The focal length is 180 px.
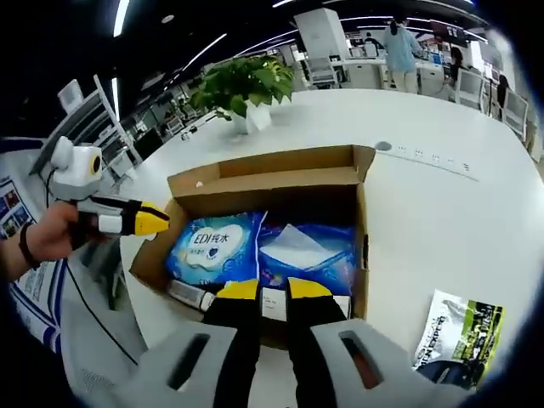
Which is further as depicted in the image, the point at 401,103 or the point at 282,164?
the point at 401,103

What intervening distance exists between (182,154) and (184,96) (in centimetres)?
568.4

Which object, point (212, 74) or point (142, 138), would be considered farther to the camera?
point (142, 138)

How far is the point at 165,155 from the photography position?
3.201ft

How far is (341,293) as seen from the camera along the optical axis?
0.424 ft

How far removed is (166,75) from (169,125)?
6.751 ft

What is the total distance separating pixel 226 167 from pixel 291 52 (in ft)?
19.193

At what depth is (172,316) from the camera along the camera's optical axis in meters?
0.211

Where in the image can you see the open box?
(256, 184)

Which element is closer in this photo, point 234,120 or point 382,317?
point 382,317

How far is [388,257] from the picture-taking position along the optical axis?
18.0 centimetres

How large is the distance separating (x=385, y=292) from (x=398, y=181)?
0.193m

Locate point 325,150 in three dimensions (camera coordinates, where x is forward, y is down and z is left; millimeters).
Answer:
(308, -91, -95)

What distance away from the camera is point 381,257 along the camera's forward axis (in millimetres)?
185

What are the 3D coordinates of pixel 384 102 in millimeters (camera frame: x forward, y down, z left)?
(504, -373, -424)

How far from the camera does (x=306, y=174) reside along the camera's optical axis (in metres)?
0.266

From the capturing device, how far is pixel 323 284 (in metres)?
0.140

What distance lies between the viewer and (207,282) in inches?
7.62
